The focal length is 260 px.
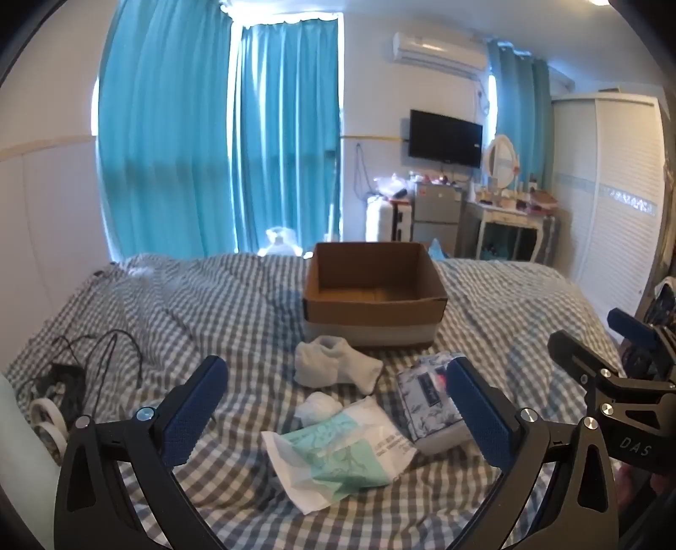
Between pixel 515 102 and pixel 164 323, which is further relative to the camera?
pixel 515 102

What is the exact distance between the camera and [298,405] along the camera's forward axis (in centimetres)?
31.5

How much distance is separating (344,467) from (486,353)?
0.341 m

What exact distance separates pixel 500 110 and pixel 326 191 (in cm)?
186.5

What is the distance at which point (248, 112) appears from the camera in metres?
1.807

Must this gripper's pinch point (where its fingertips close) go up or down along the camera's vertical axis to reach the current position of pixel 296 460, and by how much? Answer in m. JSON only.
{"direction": "down", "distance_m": 0.131}

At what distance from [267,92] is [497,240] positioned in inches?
98.55

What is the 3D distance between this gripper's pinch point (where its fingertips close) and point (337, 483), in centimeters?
16.6

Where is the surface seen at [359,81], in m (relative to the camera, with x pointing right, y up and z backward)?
(0.197, 1.692, -1.682)

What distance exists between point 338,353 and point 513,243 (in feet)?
8.556

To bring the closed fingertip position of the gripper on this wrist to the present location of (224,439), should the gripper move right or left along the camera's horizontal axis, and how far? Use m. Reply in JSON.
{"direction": "left", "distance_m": 0.132}

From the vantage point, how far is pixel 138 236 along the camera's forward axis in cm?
91.8

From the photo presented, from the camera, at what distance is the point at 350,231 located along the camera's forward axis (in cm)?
227.8

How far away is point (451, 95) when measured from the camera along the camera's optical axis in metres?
1.673

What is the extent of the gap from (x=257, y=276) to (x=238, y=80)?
211.9 centimetres

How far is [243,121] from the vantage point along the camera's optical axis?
72.02 inches

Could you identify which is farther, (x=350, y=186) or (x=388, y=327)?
(x=350, y=186)

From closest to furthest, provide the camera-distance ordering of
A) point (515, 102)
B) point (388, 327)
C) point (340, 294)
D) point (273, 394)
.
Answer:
1. point (273, 394)
2. point (388, 327)
3. point (340, 294)
4. point (515, 102)

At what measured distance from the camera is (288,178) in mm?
2108

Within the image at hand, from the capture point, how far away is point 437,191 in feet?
5.782

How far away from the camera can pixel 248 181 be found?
207.9cm

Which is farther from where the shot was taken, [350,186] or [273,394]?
[350,186]

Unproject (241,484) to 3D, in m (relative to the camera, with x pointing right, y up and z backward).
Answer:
(-0.100, -0.211, -0.204)

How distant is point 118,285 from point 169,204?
0.755 m

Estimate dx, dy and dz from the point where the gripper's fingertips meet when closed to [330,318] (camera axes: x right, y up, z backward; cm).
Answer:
(-0.8, -1.3, -24.5)

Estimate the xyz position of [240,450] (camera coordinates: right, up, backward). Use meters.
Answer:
(-0.112, -0.193, -0.247)

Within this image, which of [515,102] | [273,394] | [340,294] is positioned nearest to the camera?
[273,394]
